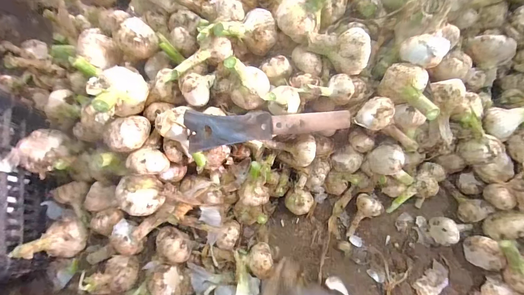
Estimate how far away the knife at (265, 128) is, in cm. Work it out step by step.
Edges: (183, 124), (350, 124)
Physical size across the view ~ 23.5 cm
Size in pixels = 350 - 183 = 167 px
Focal length ~ 270 px
Depth = focal length * physical size / size in pixels = 270 * 23.5 / 167 = 38.0 cm
